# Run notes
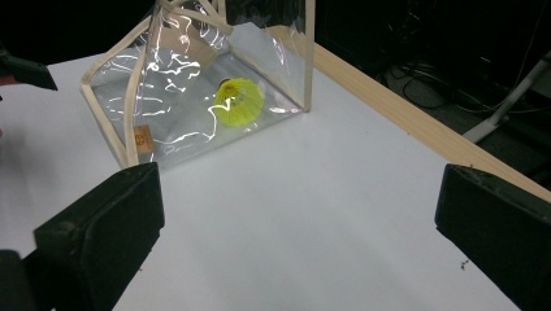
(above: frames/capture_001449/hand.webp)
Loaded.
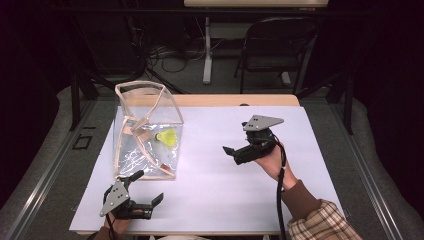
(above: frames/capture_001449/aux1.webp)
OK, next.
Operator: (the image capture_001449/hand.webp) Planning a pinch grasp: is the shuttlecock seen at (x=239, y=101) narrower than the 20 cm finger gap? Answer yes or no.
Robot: yes
